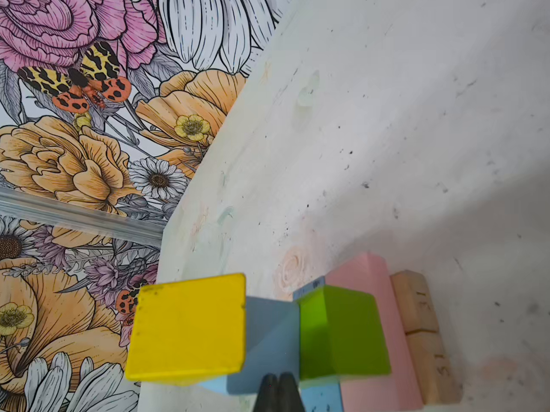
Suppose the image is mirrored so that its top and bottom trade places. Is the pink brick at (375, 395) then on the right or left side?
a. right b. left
a
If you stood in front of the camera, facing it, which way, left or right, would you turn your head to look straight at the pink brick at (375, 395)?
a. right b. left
b
